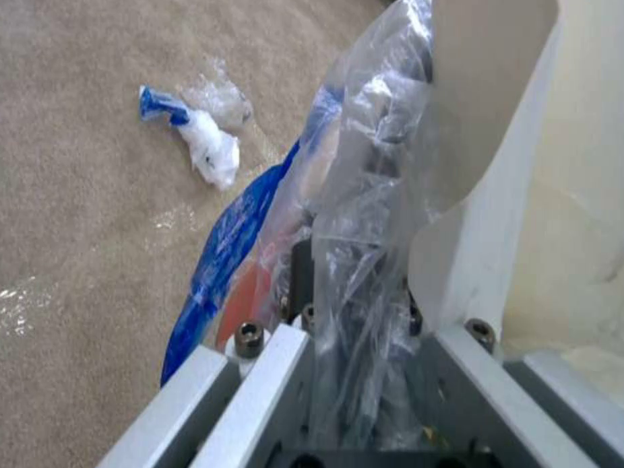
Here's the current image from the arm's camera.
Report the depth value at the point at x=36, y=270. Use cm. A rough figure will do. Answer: 35 centimeters
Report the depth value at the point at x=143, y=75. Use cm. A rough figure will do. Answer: 58 centimeters
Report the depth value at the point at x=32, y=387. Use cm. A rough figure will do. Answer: 30 centimeters
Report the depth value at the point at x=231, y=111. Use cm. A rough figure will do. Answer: 59 centimeters
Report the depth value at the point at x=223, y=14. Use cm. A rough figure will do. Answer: 83 centimeters
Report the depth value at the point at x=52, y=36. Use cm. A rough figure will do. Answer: 51 centimeters
